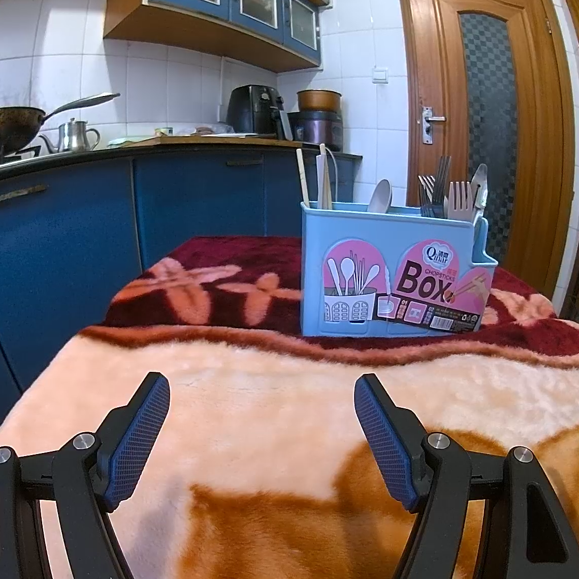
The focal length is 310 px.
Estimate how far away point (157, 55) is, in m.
0.976
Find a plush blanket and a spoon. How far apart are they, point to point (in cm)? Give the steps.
Plush blanket: at (261, 500), depth ≈ 12.6 cm
Spoon: at (346, 266), depth ≈ 24.0 cm
Gap in the image plane ≈ 13.6 cm
Depth gap = 24.0 − 12.6 = 11.4 cm
Total distance = √(gap in the image plane² + depth gap²) = √(13.6² + 11.4²) = 17.7 cm
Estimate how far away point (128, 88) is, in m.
0.948
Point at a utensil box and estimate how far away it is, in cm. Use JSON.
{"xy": [428, 284], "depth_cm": 23.9}
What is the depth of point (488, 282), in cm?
24.1
